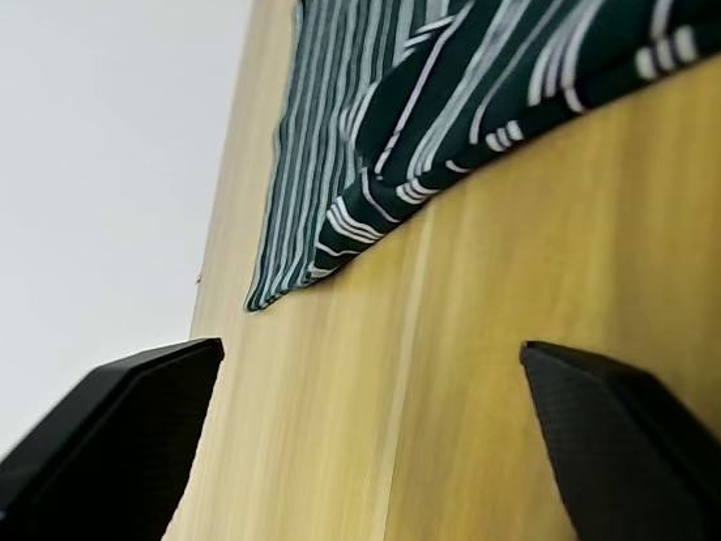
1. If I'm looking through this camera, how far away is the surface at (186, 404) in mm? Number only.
77
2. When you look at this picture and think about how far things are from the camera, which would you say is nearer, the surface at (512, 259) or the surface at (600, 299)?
surface at (600, 299)
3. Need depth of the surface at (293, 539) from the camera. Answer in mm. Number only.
197
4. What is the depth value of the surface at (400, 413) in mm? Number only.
147
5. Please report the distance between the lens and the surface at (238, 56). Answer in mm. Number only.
699
